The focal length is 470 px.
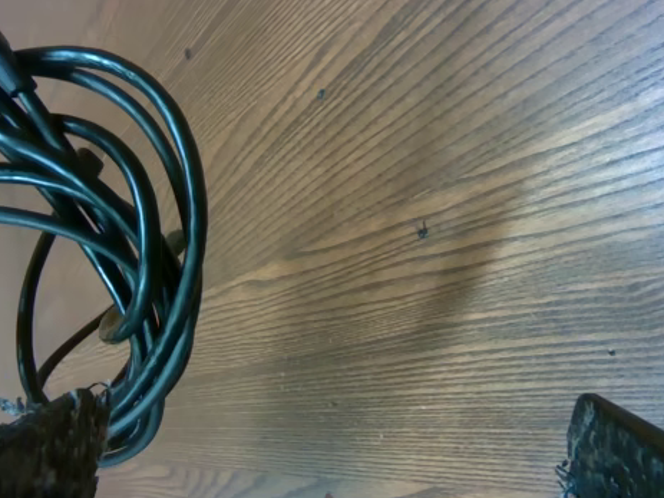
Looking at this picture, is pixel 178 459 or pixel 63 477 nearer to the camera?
pixel 63 477

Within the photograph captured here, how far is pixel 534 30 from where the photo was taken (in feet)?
0.688

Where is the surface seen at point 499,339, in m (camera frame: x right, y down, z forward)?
(0.086, 0.046, 0.235)

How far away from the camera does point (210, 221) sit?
41.7cm

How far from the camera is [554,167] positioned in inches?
8.22

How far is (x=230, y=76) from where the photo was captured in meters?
0.377

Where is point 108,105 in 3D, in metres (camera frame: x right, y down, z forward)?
(-0.263, -0.169, 0.550)

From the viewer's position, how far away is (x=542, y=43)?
20.8 cm

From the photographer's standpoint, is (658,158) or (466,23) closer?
(658,158)

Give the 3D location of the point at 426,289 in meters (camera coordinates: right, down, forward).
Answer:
(0.054, 0.023, 0.263)

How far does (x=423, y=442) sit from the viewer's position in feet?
0.901

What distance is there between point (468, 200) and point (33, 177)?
0.628 feet

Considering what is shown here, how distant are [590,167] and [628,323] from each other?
6.9 centimetres

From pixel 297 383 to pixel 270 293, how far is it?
7.2cm

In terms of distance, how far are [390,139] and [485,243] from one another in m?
0.083

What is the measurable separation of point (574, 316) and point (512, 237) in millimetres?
46

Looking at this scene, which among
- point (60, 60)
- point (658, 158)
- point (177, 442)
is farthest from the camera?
point (177, 442)

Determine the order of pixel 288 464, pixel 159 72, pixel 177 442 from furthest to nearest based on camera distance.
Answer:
pixel 177 442 > pixel 159 72 > pixel 288 464

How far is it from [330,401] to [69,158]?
0.257 metres

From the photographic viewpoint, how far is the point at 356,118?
28.9 centimetres

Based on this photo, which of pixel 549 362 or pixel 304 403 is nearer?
pixel 549 362

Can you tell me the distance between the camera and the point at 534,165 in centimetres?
21.5

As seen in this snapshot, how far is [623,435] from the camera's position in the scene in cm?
7.6
